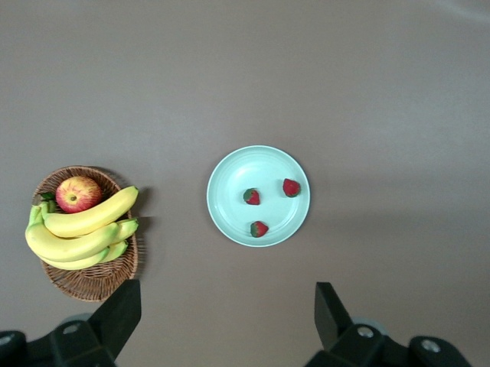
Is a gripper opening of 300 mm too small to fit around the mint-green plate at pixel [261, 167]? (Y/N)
N
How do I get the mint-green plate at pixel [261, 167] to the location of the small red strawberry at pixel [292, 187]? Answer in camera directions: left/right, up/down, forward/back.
Right by 57 mm / down by 39 mm / back by 23 mm
